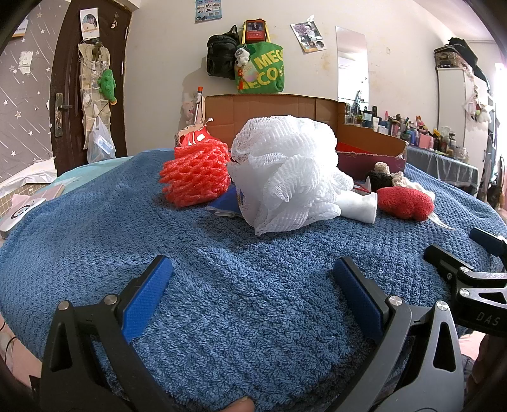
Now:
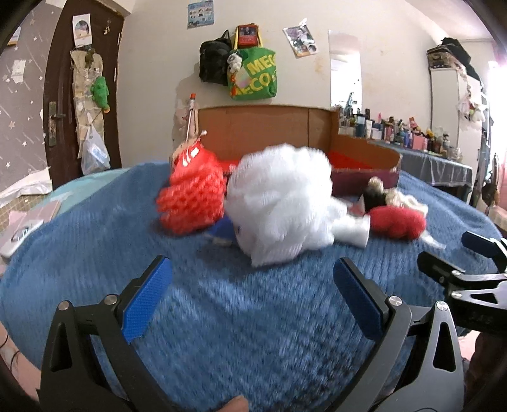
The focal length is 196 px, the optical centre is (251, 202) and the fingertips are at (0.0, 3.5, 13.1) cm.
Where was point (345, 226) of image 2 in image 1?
[352, 201]
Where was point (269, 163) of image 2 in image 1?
[274, 126]
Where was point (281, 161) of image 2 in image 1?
[286, 125]
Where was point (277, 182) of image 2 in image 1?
[282, 144]
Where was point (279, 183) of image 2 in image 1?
[284, 145]
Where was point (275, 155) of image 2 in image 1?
[280, 120]
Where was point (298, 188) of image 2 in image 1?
[303, 151]
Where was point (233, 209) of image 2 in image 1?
[237, 174]
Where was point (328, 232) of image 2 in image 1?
[335, 203]
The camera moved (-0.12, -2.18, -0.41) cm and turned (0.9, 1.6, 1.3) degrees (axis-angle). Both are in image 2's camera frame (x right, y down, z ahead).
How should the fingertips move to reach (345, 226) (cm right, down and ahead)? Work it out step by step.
Match in image 1: (352, 201)
Lens distortion: too large to triangulate
Depth ≈ 16.3 cm
Right of the camera ≈ 8.5 cm
Down from the camera ≈ 2.2 cm
Offset = (right, down, depth) − fingertips = (8.5, 2.2, 16.3) − (0.0, 3.5, 13.1) = (8.5, -1.3, 3.2) cm
Between the fingers? no
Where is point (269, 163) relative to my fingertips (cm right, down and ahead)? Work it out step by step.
Match in image 1: (274, 126)
Lens distortion: too large to triangulate
Depth ≈ 12.3 cm
Right of the camera = (x − centre x) × depth / focal length = (269 − 251) × 12.3 / 196 = 1.1 cm
Down from the camera = (y − centre y) × depth / focal length = (163 − 202) × 12.3 / 196 = -2.4 cm
Offset = (right, down, depth) − fingertips = (1.1, -2.4, 12.3) − (0.0, 3.5, 13.1) = (1.1, -5.9, -0.8) cm
Between the fingers? no
